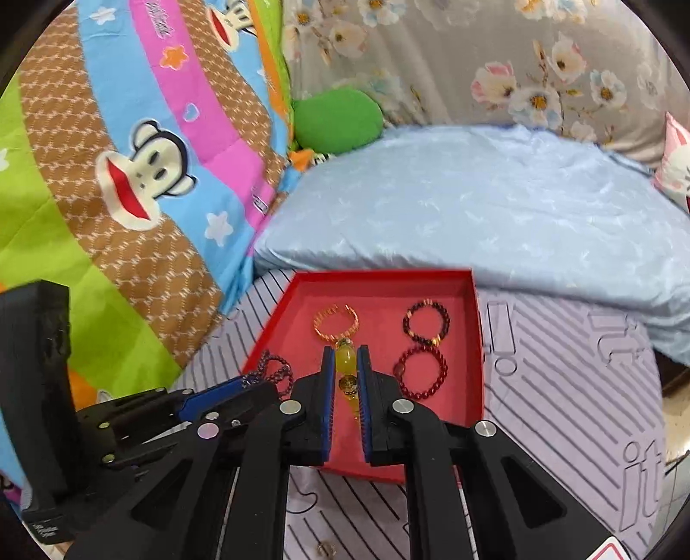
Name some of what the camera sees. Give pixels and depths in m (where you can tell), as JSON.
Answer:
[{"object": "red tray", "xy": [476, 344], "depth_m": 0.235}, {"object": "yellow bead bracelet", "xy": [345, 359]}]

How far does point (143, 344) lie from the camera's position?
311 millimetres

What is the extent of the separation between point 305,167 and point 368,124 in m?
0.322

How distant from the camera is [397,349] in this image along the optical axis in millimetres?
299

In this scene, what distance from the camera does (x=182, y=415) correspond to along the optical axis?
119 millimetres

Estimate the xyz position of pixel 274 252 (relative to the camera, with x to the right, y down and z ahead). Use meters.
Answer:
(-0.131, -0.069, 0.471)

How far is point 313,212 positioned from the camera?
526mm

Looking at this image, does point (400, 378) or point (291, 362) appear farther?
point (291, 362)

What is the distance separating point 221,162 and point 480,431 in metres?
0.571

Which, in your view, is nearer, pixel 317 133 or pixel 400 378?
pixel 400 378

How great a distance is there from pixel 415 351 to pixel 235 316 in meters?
0.287

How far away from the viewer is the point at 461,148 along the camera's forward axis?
2.206 feet

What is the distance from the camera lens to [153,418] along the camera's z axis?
0.112 m

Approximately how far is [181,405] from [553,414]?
31.3cm

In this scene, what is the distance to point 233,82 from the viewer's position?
453mm

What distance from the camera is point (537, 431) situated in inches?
7.09

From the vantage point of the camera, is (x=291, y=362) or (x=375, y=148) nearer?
(x=291, y=362)

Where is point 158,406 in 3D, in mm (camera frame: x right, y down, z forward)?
(-110, 68, 117)
